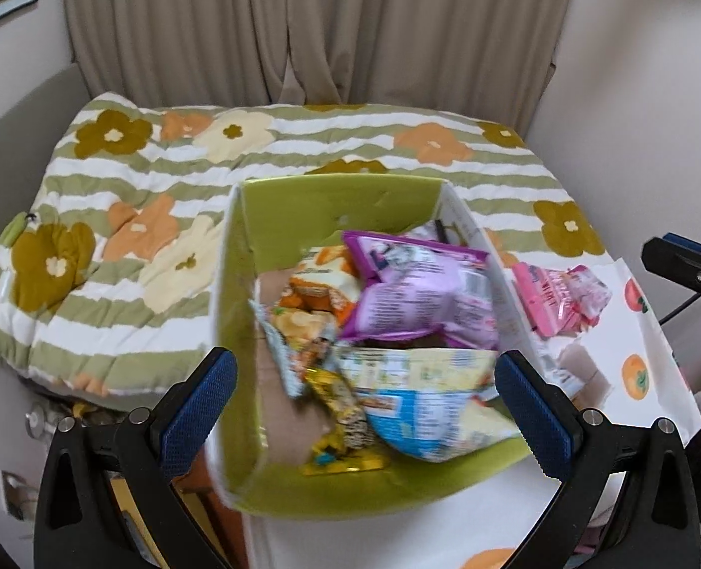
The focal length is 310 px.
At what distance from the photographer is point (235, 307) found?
0.268 m

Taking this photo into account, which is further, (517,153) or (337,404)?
(517,153)

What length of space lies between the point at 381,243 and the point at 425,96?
124.6 cm

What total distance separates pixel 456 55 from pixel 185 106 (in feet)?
3.865

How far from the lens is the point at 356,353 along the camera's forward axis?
0.222 metres

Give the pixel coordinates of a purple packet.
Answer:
(417, 293)

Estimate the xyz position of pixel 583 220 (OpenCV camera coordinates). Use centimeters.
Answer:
(77.0, -20.3, 78.8)

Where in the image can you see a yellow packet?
(337,428)

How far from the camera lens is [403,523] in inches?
9.17

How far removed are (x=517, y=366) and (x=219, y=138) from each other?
1026 mm

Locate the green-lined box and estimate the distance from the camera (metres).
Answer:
[317, 208], 0.343 metres

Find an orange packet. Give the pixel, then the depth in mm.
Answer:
(317, 298), 290 mm

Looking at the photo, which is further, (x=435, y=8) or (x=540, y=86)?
(x=540, y=86)

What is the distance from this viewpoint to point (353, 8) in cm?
79.5

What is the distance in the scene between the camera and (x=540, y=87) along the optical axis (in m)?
1.018

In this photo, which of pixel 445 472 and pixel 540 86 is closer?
pixel 445 472

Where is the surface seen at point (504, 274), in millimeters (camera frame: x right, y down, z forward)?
(146, -8, 268)

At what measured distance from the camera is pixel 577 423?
0.198 ft

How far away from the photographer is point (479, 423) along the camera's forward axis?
19.1 cm

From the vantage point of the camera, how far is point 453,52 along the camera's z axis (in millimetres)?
989

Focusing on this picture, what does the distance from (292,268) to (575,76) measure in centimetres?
139.2
